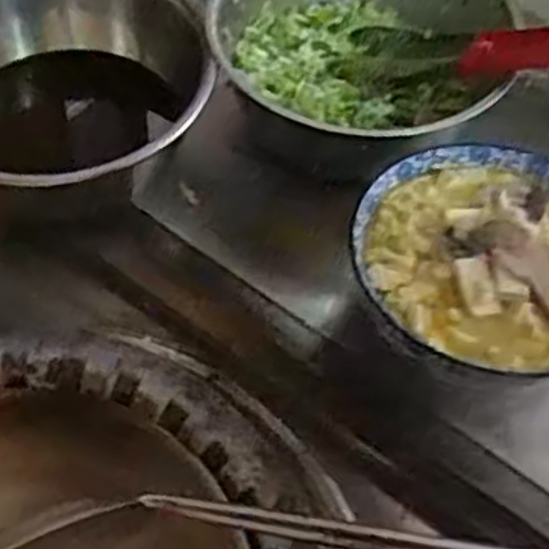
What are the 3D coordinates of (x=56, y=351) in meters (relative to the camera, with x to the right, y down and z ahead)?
(-0.153, 0.054, 0.591)

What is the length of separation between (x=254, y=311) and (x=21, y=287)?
22.6 cm

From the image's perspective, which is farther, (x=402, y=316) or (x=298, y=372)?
(x=298, y=372)

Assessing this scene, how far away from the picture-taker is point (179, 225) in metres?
0.756

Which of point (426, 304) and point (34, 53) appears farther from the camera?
point (34, 53)

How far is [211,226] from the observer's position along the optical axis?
0.752 m

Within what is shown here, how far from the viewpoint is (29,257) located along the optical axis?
0.742 metres

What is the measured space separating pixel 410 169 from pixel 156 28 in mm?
267

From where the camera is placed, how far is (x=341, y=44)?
788 mm

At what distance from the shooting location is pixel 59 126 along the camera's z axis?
2.680ft

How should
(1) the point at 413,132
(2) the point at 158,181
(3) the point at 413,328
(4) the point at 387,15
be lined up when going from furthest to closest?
(4) the point at 387,15 → (2) the point at 158,181 → (1) the point at 413,132 → (3) the point at 413,328

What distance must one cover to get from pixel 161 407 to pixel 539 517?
10.53 inches

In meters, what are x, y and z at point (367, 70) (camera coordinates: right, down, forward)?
(0.081, -0.179, 0.763)

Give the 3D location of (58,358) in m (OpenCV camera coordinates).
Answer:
(-0.151, 0.059, 0.589)

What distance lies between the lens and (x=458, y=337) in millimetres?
570

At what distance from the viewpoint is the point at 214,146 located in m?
0.678

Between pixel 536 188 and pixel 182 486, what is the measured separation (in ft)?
1.087

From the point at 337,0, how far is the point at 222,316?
32.1 centimetres

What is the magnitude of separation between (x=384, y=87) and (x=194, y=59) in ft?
0.564

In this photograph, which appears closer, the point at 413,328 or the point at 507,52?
the point at 413,328

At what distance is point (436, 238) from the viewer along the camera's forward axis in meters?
0.614

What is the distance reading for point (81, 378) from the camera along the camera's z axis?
586mm

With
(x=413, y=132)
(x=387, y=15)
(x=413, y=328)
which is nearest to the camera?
(x=413, y=328)
